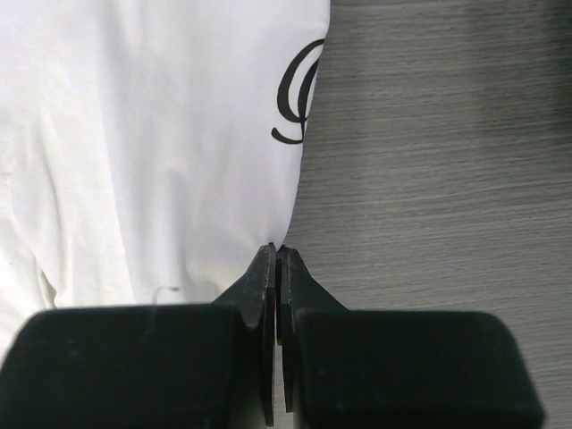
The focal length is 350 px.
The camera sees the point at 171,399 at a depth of three centimetres.
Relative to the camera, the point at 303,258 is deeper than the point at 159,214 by four centimetres.
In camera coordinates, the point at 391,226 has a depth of twenty centimetres.
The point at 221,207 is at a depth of sixteen centimetres.
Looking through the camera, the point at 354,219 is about nineteen centimetres away.
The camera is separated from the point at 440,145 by nineteen centimetres.
